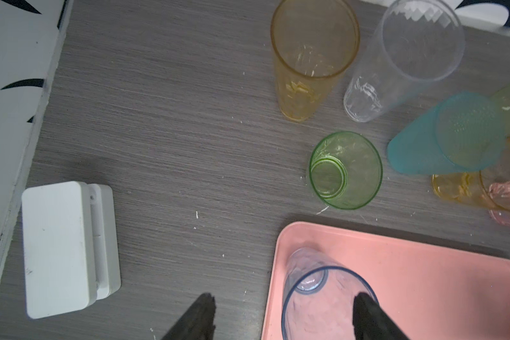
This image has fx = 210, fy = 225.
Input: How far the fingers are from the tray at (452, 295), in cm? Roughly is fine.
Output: 37 cm
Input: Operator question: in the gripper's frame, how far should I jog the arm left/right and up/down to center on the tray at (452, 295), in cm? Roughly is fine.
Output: 26 cm to the right, then 20 cm down
